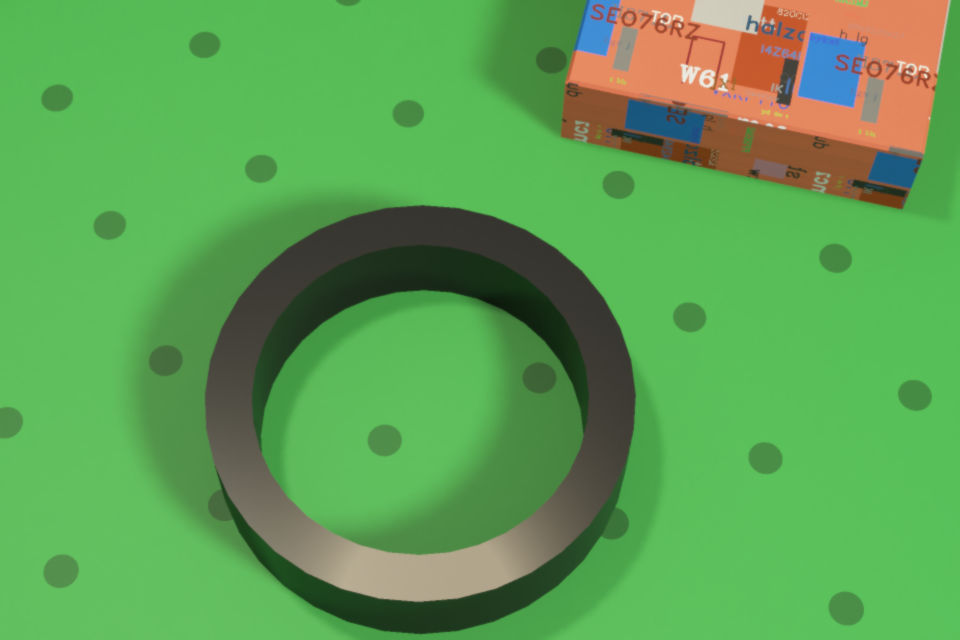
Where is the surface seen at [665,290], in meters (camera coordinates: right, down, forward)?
(0.045, -0.007, 0.503)

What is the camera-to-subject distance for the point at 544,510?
17.84 inches

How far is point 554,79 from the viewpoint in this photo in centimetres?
52.9

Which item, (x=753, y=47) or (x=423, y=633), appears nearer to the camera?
(x=423, y=633)

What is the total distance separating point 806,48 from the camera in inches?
19.75

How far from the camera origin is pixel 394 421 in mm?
488

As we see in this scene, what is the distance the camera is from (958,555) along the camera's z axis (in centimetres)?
47.5

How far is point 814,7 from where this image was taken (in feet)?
1.662

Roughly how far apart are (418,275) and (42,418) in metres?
0.095

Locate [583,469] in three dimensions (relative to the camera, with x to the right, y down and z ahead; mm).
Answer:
(23, 33, 457)

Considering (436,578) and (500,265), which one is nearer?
(436,578)

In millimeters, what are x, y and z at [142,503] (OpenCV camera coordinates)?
(-78, 43, 479)

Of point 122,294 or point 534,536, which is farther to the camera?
point 122,294

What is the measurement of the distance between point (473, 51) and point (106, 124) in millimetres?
96

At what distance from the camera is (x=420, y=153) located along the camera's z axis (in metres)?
0.519

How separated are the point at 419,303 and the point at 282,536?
0.078 metres

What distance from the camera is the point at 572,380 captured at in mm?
491

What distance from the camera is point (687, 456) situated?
0.485m

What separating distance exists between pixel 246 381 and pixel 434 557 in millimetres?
60

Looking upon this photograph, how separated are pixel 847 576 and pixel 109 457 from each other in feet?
0.569
